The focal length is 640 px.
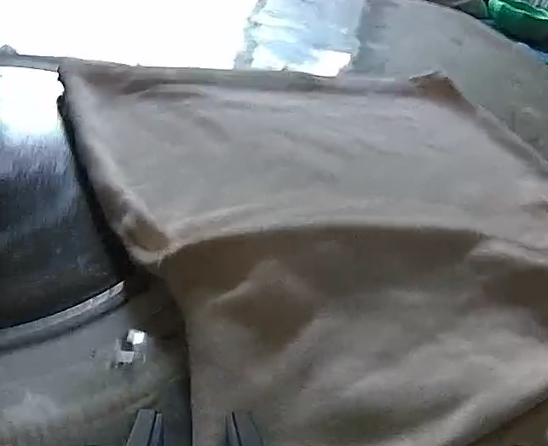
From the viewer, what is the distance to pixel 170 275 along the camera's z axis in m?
0.22

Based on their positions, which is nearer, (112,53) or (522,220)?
(522,220)

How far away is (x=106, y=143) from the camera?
31.1cm

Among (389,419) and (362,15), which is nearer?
(389,419)

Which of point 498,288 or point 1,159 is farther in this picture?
point 1,159

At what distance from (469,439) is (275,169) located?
176 mm

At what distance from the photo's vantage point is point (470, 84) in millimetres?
530

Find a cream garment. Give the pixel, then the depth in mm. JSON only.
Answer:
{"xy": [361, 218], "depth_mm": 255}

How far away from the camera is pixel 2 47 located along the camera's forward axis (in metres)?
0.40

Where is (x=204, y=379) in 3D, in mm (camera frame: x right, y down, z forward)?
(-21, 47, 188)

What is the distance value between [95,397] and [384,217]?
0.14 meters

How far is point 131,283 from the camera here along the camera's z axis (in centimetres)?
23.9

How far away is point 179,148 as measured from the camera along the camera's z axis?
1.049 feet

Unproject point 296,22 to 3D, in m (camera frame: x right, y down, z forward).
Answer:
(0.023, -0.183, 0.562)

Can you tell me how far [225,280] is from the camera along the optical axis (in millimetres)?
216

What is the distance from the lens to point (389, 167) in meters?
0.35

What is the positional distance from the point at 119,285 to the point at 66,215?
51 millimetres

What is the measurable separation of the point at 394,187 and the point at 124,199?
146mm
